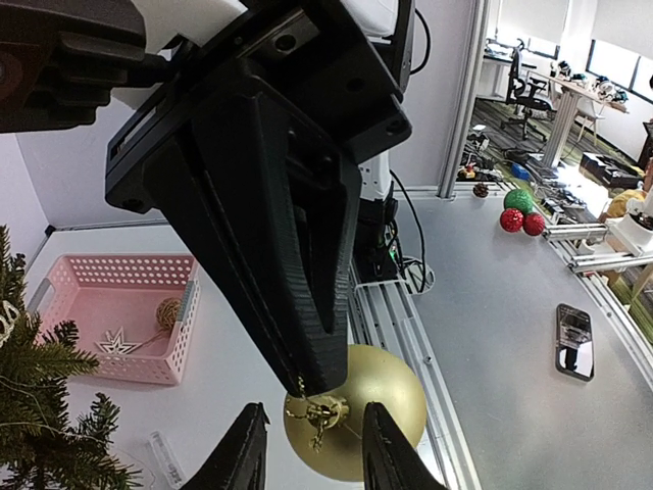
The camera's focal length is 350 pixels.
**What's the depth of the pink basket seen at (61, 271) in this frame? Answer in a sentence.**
The z-distance from the camera to the pink basket seen at (61, 271) is 52.4 cm.

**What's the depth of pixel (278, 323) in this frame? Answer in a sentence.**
The z-distance from the camera to pixel (278, 323) is 8.2 cm.

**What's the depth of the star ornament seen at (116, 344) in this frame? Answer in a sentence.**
The z-distance from the camera to the star ornament seen at (116, 344) is 48.5 cm.

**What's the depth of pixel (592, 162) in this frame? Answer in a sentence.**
The z-distance from the camera to pixel (592, 162) is 305.7 cm.

